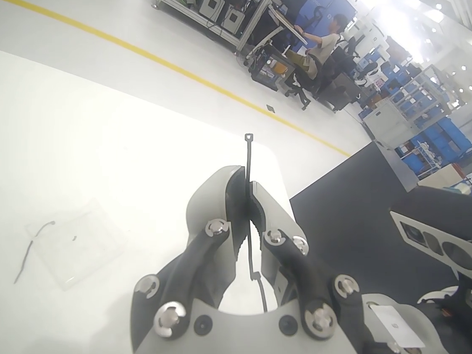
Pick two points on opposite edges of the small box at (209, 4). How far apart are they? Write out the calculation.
Physical size: about 25.3 cm
Endpoints: (202, 1), (221, 10)
Apparent size = sqrt((221 - 202)^2 + (10 - 1)^2) = 21 px
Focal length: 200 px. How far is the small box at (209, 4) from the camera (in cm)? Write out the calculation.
Distance = focal length * physical size / apparent size = 200 * 25.3 / 21 = 241.0 cm
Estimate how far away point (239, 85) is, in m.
2.404
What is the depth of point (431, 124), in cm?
448.3
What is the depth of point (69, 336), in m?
0.234
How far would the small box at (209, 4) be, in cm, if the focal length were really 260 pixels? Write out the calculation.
Distance = focal length * physical size / apparent size = 260 * 25.3 / 21 = 313.2 cm
